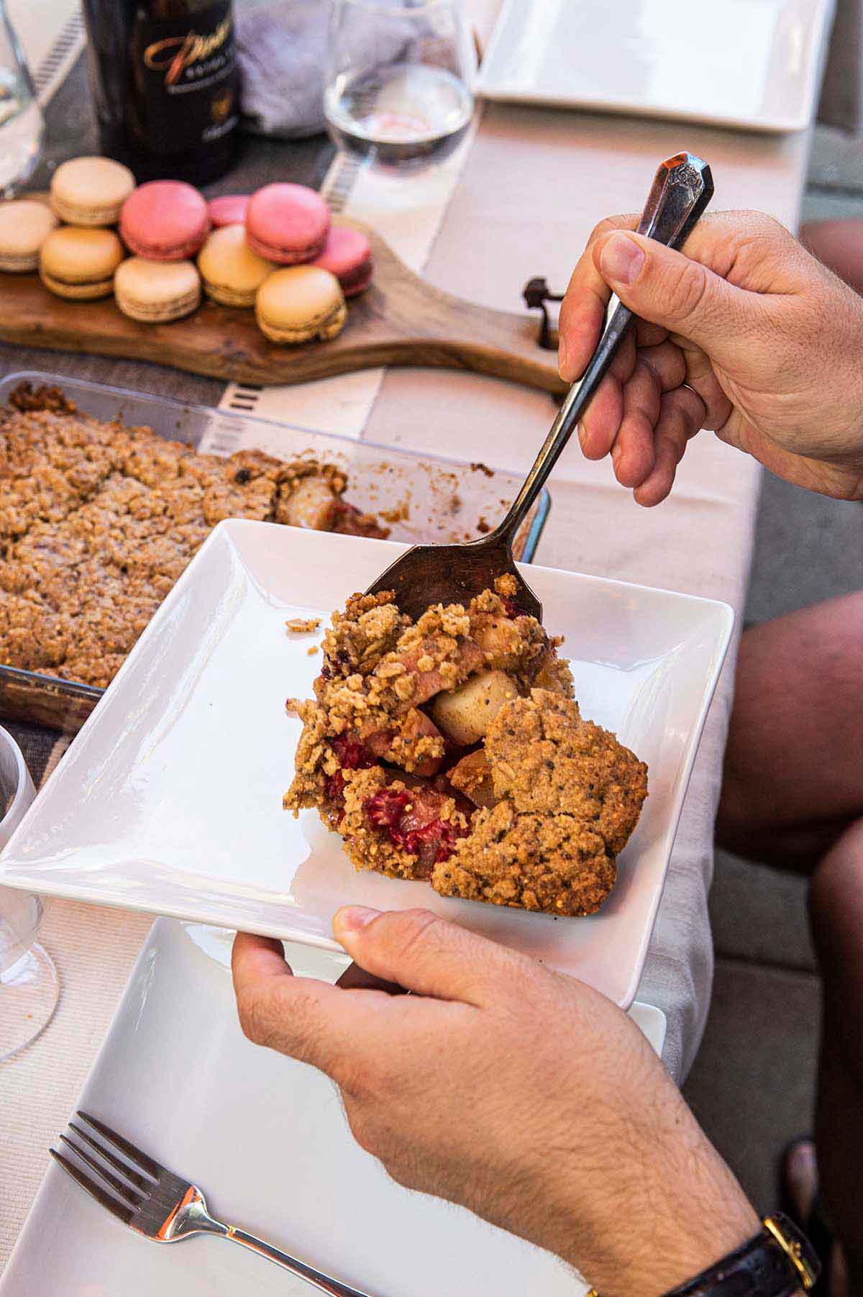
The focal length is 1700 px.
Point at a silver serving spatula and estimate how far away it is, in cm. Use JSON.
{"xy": [494, 550], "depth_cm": 61.8}
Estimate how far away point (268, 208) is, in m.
0.826
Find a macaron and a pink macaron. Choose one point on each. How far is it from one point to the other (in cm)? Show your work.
Macaron: at (300, 305), depth ≈ 81.2 cm
Pink macaron: at (165, 221), depth ≈ 82.8 cm
Difference across the image ≈ 8.0 cm
Depth difference = 82.8 - 81.2 = 1.6 cm
Straight-line distance = √(difference across the image² + depth difference²) = √(8.0² + 1.6²) = 8.2 cm
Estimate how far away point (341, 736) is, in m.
0.581
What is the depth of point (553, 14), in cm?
99.0
